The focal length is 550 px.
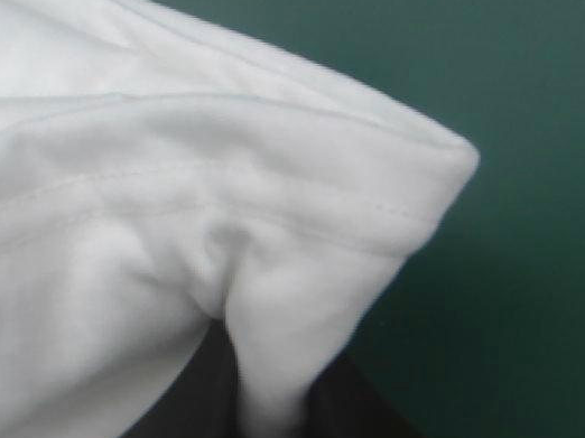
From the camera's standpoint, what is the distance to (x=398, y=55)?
0.449 ft

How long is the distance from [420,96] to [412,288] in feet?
0.163

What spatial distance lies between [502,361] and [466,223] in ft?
0.128

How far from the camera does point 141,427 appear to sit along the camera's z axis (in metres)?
0.076

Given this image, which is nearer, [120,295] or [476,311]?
[120,295]

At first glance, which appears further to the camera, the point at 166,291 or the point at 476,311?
the point at 476,311

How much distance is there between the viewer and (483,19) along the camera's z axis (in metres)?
0.135

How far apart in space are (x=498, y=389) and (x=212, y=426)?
0.102 meters

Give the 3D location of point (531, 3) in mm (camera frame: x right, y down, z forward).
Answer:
(56, -50, 133)

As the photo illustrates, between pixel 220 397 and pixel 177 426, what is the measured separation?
1.0cm

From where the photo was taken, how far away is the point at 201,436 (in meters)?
0.074

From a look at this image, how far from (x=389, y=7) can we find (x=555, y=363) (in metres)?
0.101

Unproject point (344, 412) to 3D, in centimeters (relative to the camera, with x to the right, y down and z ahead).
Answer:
(0.8, 2.9, 8.3)

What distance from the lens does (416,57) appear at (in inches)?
5.39

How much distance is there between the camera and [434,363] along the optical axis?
6.02 inches

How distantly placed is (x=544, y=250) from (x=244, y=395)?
0.088m

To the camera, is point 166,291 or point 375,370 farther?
point 375,370

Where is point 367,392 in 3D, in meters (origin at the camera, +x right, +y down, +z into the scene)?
(0.012, 0.027, 0.089)

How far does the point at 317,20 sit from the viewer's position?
0.446 feet

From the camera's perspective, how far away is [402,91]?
0.138m

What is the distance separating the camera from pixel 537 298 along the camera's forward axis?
14.7cm
